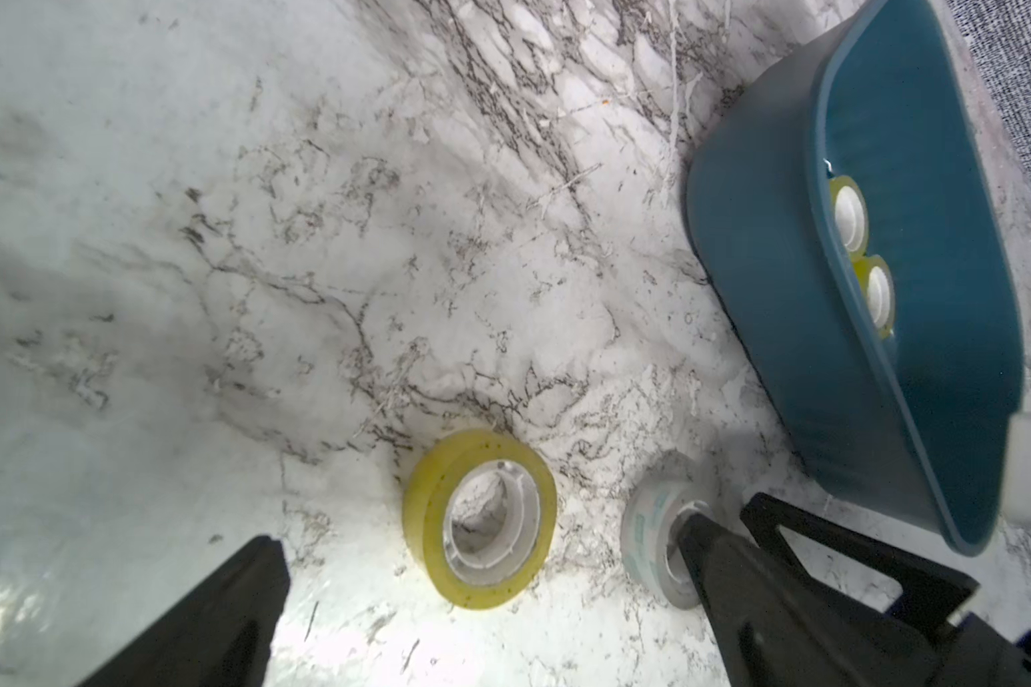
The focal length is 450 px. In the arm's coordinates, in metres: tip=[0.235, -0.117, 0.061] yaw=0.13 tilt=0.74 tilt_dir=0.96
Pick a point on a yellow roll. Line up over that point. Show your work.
Yellow roll: at (477, 577)
Where the gripper would land: (418, 498)
Gap right in the image: about 0.019 m
Gap up in the image: about -0.026 m
Image right, in the arm's axes = (cos(yaw), sin(yaw)) = (cos(0.13), sin(0.13)) = (0.992, 0.130)
Image up, in the arm's axes = (-sin(yaw), cos(yaw)) = (-0.130, 0.992)
Move = gap right * image right + gap up * image up = 0.019 * (0.992, 0.130) + (-0.026) * (-0.130, 0.992) = (0.022, -0.023) m
Target = tip + move = (0.235, -0.117) + (0.022, -0.023) = (0.257, -0.140) m
Distance to move = sqrt(0.022^2 + (-0.023)^2) = 0.032 m
Lined up before the move (within 0.02 m)? 0.032 >= 0.02, so no
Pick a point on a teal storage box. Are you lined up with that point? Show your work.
Teal storage box: at (895, 411)
Where the gripper would land: (418, 498)
Gap right in the image: about 0.176 m
Gap up in the image: about 0.014 m
Image right, in the arm's axes = (cos(yaw), sin(yaw)) = (cos(0.13), sin(0.13)) = (0.992, 0.130)
Image up, in the arm's axes = (-sin(yaw), cos(yaw)) = (-0.130, 0.992)
Move = gap right * image right + gap up * image up = 0.176 * (0.992, 0.130) + 0.014 * (-0.130, 0.992) = (0.173, 0.037) m
Target = tip + move = (0.235, -0.117) + (0.173, 0.037) = (0.408, -0.080) m
Distance to move = sqrt(0.173^2 + 0.037^2) = 0.177 m
Lined up (within 0.02 m)? 0.177 >= 0.02, so no
